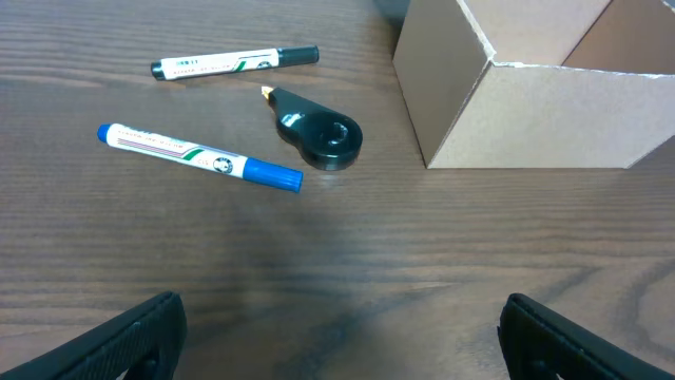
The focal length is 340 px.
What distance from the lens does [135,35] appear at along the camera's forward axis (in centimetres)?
30.5

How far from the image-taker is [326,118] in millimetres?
254

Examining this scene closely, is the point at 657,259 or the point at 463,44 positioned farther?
the point at 657,259

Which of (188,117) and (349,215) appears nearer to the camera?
(349,215)

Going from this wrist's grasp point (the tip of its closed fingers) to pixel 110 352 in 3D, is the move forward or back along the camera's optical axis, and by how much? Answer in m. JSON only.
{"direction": "back", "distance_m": 0.029}

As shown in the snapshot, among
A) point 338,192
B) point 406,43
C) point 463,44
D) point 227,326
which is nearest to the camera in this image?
point 227,326

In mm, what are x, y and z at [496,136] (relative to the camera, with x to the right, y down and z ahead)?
(109, -38, 238)

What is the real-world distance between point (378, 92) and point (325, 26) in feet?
0.35

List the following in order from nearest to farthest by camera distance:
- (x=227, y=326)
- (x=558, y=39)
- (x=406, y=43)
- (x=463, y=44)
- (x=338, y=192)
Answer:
(x=227, y=326)
(x=463, y=44)
(x=338, y=192)
(x=406, y=43)
(x=558, y=39)

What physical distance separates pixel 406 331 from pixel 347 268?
50 mm

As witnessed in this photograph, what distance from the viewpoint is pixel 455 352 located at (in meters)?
0.20

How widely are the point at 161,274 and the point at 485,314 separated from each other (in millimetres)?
194

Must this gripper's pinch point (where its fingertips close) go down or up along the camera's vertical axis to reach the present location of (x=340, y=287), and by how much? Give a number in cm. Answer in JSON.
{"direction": "down", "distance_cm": 2.4}

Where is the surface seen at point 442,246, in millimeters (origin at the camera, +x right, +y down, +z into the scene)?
(70, 38, 232)

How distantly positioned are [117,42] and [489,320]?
364 millimetres

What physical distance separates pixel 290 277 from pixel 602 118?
9.06 inches

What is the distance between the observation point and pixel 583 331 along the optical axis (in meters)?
0.07

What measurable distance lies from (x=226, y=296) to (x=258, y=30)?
260 millimetres

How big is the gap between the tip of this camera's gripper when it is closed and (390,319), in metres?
0.12

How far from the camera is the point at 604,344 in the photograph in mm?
65

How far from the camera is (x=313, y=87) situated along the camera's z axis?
0.30 meters

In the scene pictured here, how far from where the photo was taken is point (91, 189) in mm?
217

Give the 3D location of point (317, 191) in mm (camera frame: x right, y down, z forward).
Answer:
(-15, 0, 242)

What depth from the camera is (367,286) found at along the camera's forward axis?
209 mm

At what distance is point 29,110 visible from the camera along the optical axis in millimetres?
243

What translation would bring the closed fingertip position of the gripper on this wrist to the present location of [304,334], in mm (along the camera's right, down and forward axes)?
(-19, 45, 94)

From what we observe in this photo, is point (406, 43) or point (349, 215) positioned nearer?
point (349, 215)
